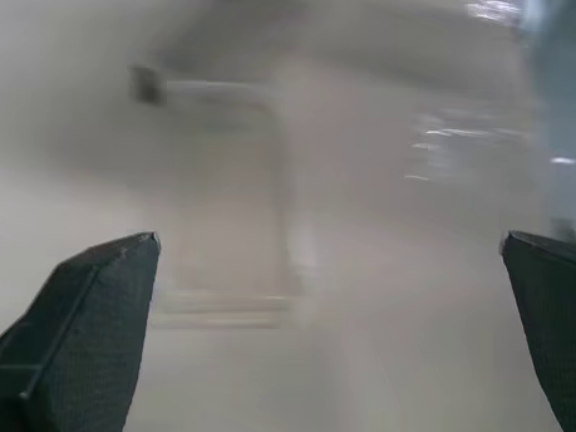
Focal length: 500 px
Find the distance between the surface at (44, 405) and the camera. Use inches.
2.2 in

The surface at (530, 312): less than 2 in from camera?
No

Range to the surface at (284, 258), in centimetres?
20.4 cm

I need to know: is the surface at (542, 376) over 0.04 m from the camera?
Yes

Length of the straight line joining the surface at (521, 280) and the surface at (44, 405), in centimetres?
7.9 cm

